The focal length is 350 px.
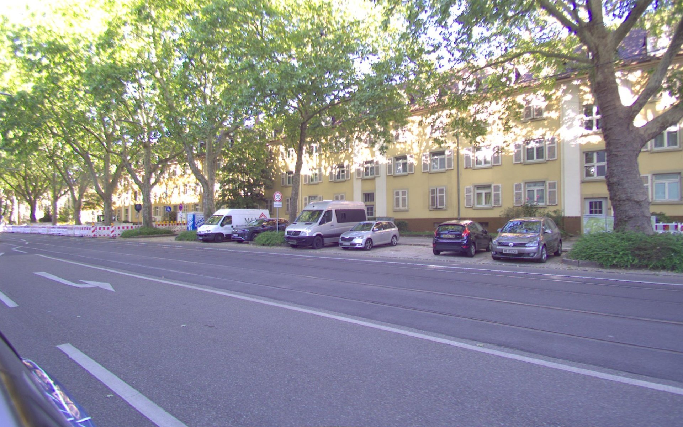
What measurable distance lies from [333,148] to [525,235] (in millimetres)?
18323

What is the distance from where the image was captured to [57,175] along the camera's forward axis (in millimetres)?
54715

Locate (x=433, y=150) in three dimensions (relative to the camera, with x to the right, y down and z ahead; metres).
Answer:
(7.90, -4.88, 28.89)

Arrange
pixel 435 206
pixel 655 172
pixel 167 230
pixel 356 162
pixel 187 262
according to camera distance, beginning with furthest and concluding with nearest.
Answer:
pixel 167 230 → pixel 356 162 → pixel 435 206 → pixel 655 172 → pixel 187 262

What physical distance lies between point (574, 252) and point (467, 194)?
43.8ft

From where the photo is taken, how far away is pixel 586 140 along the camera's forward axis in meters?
22.4

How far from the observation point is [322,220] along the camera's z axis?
62.4 feet

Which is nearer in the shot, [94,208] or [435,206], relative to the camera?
[435,206]

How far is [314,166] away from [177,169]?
27.3m

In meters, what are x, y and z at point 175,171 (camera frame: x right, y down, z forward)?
(-24.63, -6.04, 54.38)

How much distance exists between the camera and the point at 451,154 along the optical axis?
2785cm

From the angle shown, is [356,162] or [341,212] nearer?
[341,212]

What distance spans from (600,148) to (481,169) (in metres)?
7.14

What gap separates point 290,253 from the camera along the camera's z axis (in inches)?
647

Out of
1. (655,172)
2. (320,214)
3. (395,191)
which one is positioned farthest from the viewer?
(395,191)

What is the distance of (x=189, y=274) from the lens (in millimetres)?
9459

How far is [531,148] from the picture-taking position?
24.8 metres

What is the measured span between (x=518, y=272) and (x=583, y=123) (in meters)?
18.6

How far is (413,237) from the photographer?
25603 mm

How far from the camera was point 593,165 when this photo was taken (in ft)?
73.2

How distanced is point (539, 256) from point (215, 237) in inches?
776

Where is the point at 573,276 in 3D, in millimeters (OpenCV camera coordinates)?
(5886, 1548, 8818)

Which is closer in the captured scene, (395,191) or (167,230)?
(395,191)
